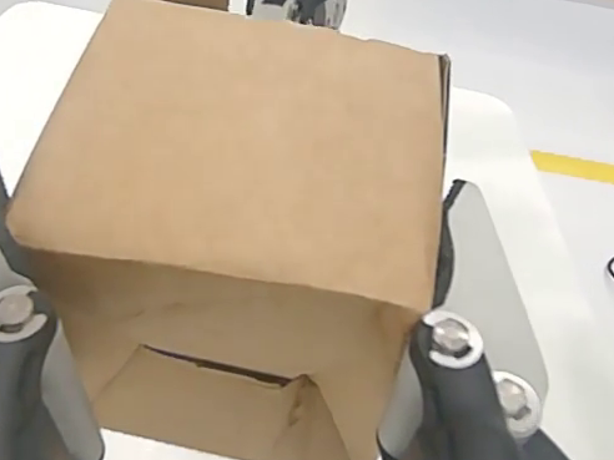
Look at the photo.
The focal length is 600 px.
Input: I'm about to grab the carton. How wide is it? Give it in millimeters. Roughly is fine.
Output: 75
